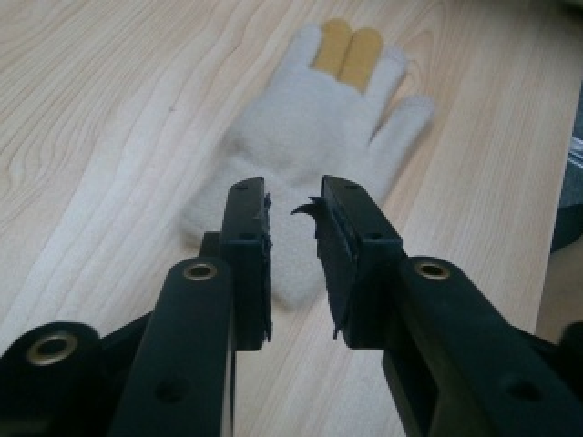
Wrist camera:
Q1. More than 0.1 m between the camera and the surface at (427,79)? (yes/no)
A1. yes

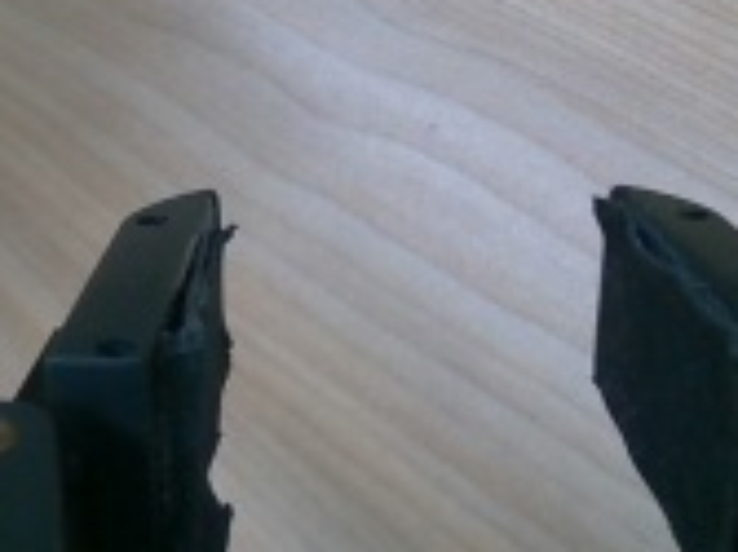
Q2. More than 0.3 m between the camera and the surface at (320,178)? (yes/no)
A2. no

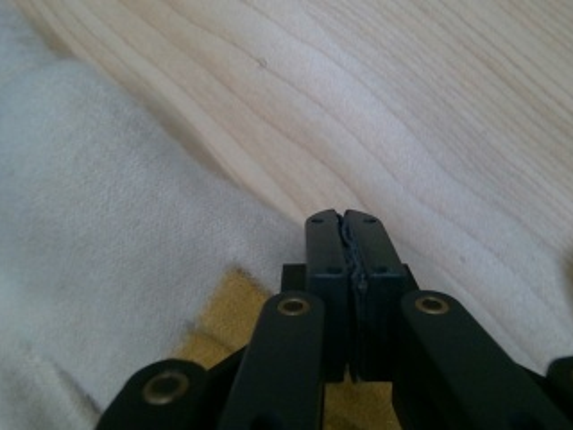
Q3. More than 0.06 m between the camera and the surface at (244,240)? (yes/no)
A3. yes

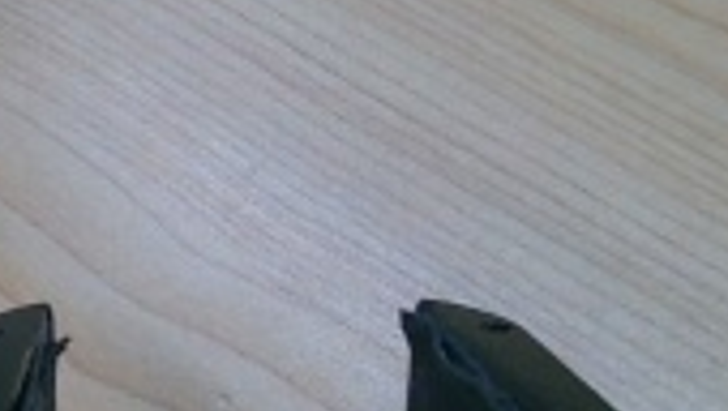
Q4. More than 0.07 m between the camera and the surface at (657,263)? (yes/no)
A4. yes

